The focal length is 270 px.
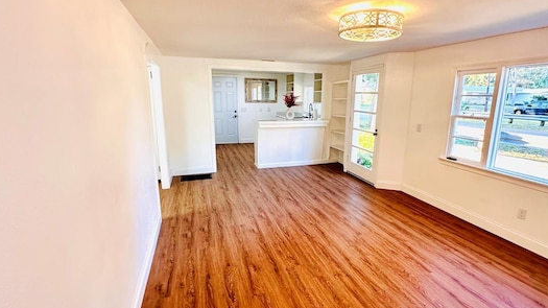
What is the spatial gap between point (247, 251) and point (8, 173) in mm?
2203

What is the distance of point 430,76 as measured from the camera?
3.64 metres

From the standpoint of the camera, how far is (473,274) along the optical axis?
227 centimetres

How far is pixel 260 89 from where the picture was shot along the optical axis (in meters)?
8.27

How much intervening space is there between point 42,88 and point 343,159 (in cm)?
507

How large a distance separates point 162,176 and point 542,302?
4.71 meters

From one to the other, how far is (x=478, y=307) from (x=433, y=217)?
5.15ft

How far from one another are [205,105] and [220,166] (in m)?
1.42

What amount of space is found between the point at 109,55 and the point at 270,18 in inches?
50.2

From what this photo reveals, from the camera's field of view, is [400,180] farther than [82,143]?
Yes

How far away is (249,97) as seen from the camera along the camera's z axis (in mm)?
8229

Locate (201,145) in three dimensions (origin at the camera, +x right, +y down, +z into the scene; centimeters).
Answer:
(-132, -16, 525)

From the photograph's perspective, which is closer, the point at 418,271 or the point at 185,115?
the point at 418,271

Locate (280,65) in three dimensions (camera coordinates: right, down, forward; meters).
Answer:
(0.14, -1.74, 5.38)

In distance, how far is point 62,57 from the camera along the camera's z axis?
45.1 inches

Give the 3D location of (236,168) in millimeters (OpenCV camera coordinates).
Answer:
(-757, 301, 5762)

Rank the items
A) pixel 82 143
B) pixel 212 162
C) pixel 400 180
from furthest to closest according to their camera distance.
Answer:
pixel 212 162 → pixel 400 180 → pixel 82 143

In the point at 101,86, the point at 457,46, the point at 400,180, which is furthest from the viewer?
the point at 400,180

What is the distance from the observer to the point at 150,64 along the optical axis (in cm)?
347

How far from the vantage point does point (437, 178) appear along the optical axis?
3643mm

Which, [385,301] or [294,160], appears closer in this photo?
[385,301]

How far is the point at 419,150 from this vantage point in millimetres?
3938

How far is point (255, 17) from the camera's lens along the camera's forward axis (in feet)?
7.65
